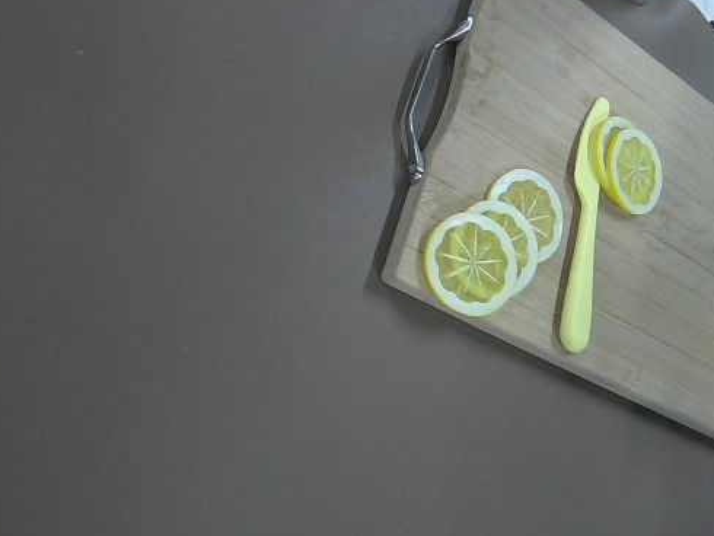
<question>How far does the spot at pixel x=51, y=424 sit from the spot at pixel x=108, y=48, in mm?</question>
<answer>176mm</answer>
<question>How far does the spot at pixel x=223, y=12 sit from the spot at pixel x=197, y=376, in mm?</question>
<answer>189mm</answer>
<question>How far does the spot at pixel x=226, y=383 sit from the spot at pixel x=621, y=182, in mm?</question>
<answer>279mm</answer>
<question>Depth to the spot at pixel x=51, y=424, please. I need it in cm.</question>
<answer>29.9cm</answer>
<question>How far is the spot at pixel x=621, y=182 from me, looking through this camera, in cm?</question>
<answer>43.5cm</answer>
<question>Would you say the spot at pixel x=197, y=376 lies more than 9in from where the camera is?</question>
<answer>yes</answer>
